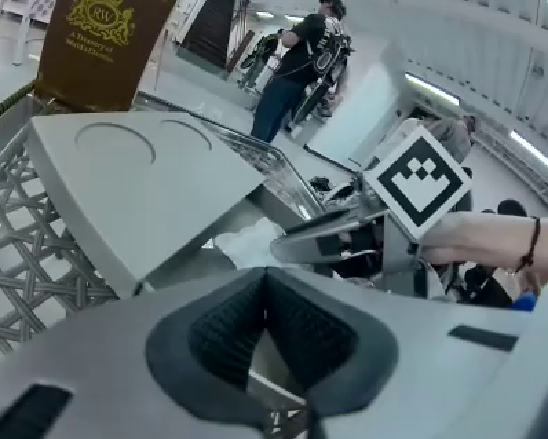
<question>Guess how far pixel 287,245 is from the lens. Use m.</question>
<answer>About 0.21 m.</answer>
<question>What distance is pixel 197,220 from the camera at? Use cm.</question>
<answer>I'd say 17 cm.</answer>
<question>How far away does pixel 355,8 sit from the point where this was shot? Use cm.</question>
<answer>Its depth is about 227 cm.</answer>
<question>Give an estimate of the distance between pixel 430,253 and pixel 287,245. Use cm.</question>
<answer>roughly 14 cm</answer>
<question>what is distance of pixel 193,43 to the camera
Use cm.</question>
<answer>That's 350 cm.</answer>
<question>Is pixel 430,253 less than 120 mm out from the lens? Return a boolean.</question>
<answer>false</answer>
